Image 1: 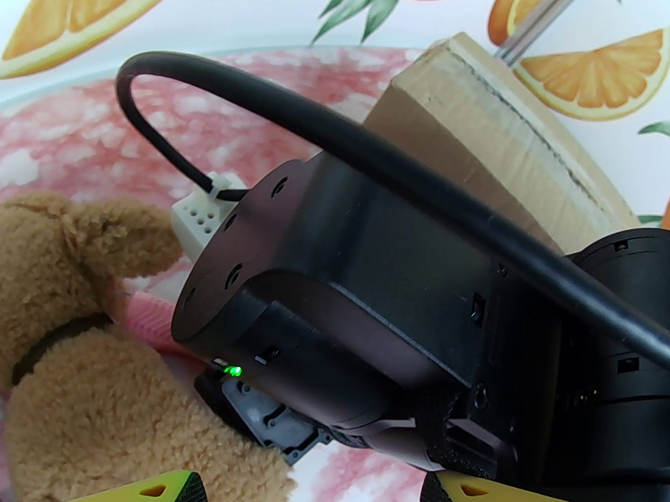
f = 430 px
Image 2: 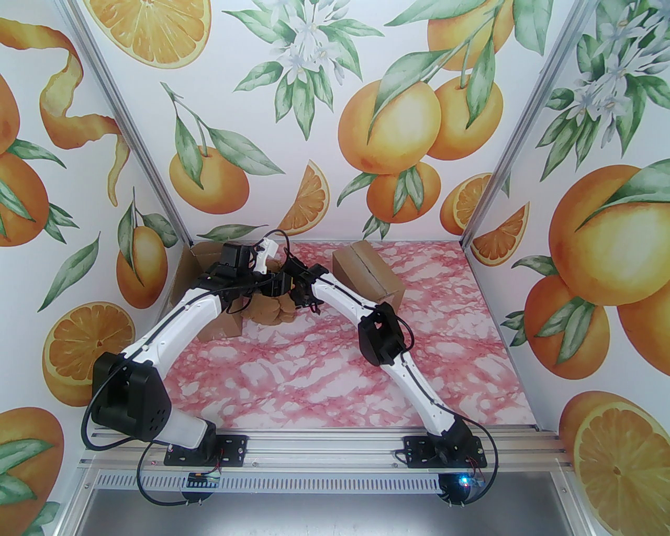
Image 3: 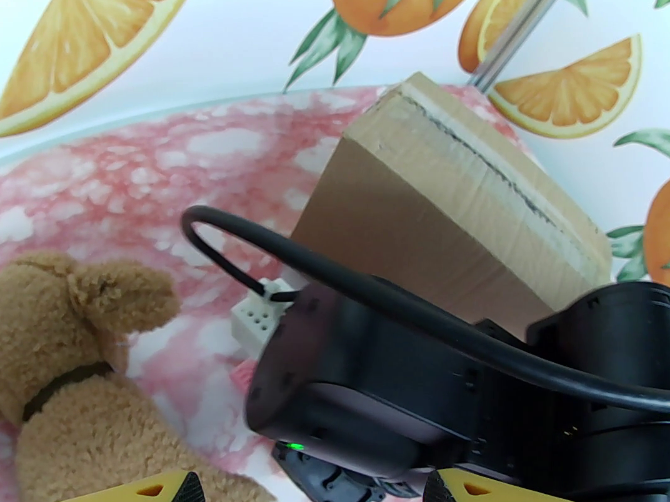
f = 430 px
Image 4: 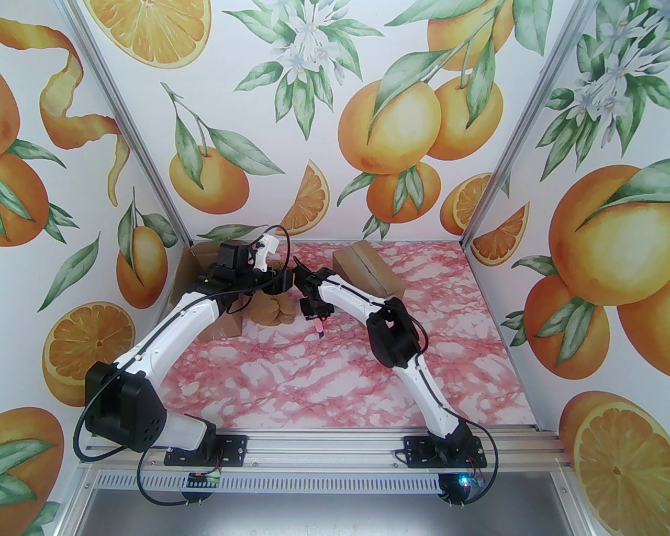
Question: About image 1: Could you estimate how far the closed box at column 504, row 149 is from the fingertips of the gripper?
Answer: The gap from the gripper tips to the closed box at column 504, row 149 is around 21.7 cm.

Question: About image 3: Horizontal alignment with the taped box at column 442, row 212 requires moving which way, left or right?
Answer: Relative to the gripper, the taped box at column 442, row 212 is on the right.

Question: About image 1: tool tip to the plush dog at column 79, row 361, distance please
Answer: The Euclidean distance from the gripper fingertips to the plush dog at column 79, row 361 is 12.0 cm.

